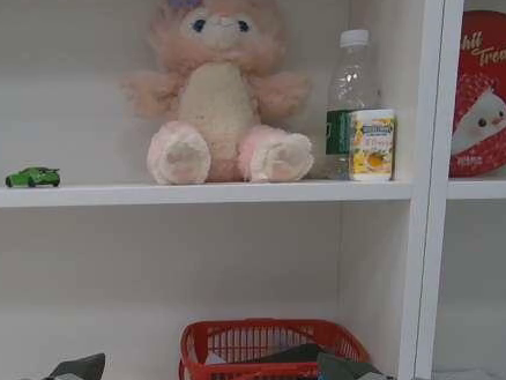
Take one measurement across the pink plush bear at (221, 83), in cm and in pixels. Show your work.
Real size ≈ 23.0 cm
Endpoints: (126, 89), (305, 78)
Apparent size = √((305 - 126)² + (89 - 78)²) = 179 px
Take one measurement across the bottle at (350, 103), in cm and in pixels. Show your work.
Real size ≈ 5.6 cm
Endpoints: (329, 102), (376, 106)
Apparent size = √((376 - 329)² + (106 - 102)²) = 47 px
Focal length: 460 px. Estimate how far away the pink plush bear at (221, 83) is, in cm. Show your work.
Depth = focal length × real size / apparent size = 460 × 23.0 / 179 = 59.1 cm
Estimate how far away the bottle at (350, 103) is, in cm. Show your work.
Depth = focal length × real size / apparent size = 460 × 5.6 / 47 = 54.8 cm
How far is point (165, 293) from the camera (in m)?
0.75
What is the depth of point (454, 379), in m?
0.73
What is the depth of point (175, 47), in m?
0.60
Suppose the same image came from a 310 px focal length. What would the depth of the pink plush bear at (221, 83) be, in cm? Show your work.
Depth = focal length × real size / apparent size = 310 × 23.0 / 179 = 39.8 cm
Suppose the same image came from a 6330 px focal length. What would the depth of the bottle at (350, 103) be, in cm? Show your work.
Depth = focal length × real size / apparent size = 6330 × 5.6 / 47 = 754.2 cm
